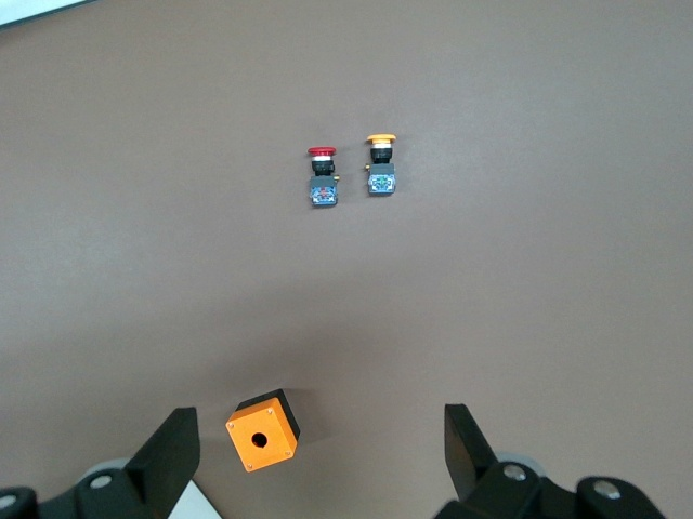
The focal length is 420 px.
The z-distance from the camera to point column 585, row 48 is 0.544 meters.
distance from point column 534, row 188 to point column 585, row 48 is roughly 0.191 meters
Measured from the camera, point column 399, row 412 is 0.619 meters away.
